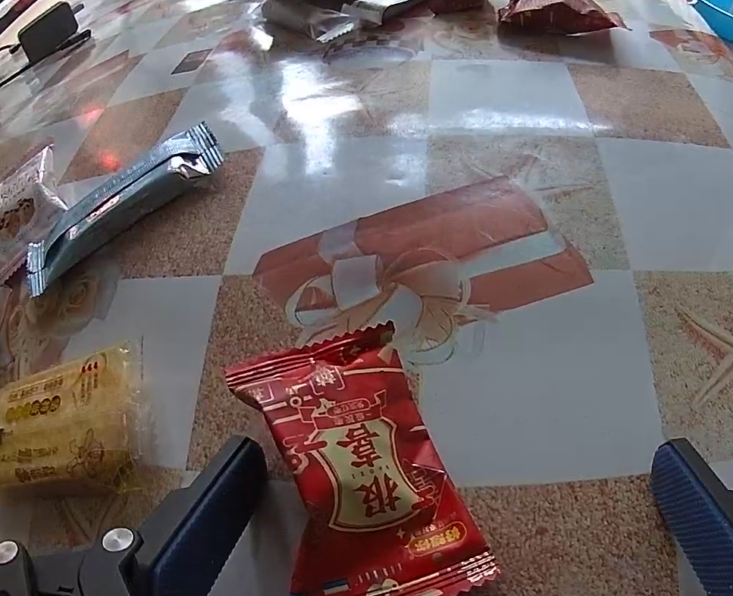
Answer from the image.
When you look at this photo, can you tell me which of the two, the red packet near (370,471) or the spot at pixel (80,243), is positioned farther away from the camera that took it? Tell me briefly. -> The spot at pixel (80,243).
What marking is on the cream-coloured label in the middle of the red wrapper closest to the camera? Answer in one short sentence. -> The label has large Chinese characters on it.
What is the depth value of the spot at pixel (521,146)? Tell me briefly. -> It's 162 millimeters away.
Tell me the distance from the camera to the spot at pixel (690,390). Tell me briefly. -> Around 105 millimeters.
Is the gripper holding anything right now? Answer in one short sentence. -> No, its jaws are open and a wrapped item lies between them without being gripped.
Could you estimate how far the spot at pixel (211,554) is from the camera? Tell me briefly. -> 84 millimeters.
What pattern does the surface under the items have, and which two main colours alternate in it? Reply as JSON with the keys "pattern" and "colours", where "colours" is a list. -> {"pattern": "checkered", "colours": ["white", "brown"]}
